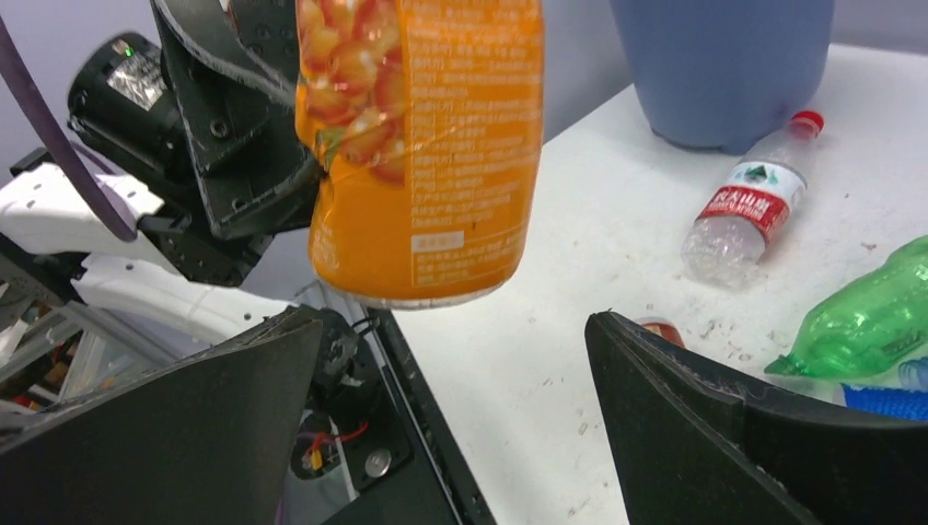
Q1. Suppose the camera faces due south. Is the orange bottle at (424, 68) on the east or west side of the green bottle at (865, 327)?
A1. east

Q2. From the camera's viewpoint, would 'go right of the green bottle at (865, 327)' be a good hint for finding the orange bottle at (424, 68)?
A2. no

